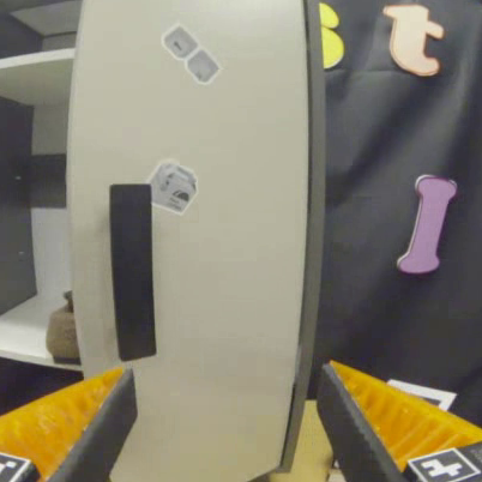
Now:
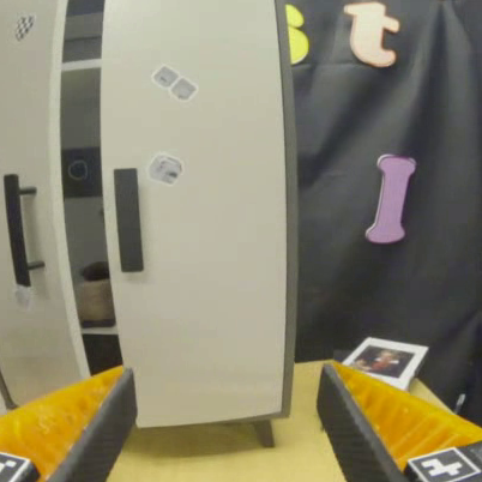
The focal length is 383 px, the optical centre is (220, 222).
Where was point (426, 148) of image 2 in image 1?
[468, 169]
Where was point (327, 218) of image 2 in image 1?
[356, 244]
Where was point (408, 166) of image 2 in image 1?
[448, 188]
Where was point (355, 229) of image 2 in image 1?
[386, 257]
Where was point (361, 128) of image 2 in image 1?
[398, 145]
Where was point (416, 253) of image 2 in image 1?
[450, 287]
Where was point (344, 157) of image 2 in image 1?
[378, 176]
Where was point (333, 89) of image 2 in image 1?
[370, 99]
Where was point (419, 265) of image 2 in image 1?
[452, 300]
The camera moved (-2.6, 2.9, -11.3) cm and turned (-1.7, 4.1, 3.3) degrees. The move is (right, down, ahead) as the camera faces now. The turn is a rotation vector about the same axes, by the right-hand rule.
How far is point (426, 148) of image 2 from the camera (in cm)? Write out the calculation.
Match in image 1: (468, 169)
Lens distortion: too large to triangulate
Depth ≈ 106.9 cm
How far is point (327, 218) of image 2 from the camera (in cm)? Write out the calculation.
Match in image 1: (356, 244)
Lens distortion: too large to triangulate
Depth ≈ 108.9 cm
